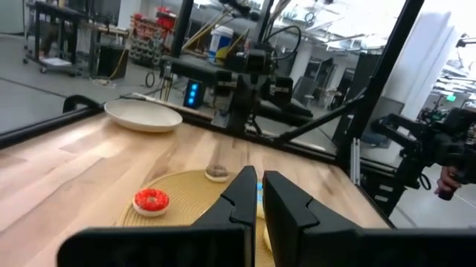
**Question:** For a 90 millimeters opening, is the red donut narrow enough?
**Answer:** yes

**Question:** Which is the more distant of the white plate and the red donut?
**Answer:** the white plate

